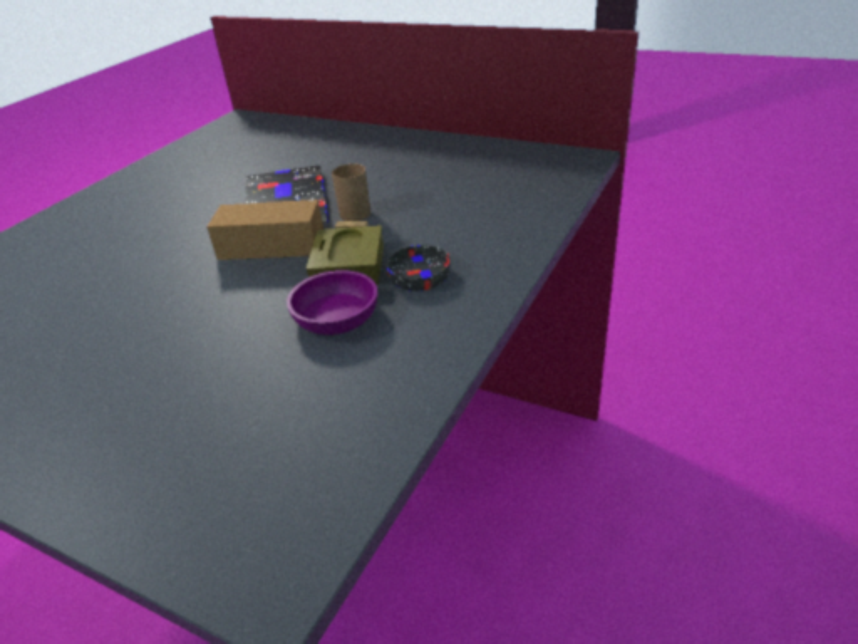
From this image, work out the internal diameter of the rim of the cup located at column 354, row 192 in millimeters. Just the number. 64
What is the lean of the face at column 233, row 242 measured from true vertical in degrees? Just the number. 0
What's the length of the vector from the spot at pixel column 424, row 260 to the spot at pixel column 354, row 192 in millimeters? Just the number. 228
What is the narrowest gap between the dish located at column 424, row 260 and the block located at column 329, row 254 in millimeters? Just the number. 15
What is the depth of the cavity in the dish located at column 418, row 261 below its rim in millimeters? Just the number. 20
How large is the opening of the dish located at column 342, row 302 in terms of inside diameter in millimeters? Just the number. 132
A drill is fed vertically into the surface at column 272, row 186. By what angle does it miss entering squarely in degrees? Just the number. 0
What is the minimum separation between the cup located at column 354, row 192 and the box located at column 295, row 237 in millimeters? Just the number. 55
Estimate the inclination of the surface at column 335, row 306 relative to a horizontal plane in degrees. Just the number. 0
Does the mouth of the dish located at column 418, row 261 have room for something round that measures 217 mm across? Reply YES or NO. NO
